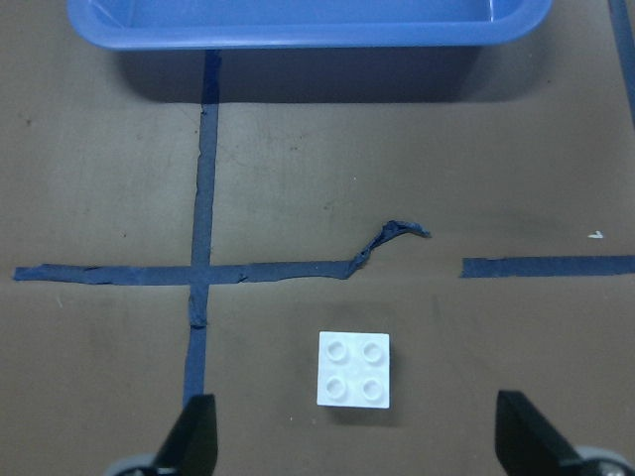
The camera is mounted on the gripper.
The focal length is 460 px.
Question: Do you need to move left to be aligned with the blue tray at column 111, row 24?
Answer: Yes.

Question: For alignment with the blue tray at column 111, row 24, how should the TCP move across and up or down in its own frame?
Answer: Go 0.133 metres to the left and 0.172 metres up.

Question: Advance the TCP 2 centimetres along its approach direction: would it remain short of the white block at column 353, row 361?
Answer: Yes.

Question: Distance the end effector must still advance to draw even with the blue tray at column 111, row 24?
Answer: About 0.121 metres, forward only.

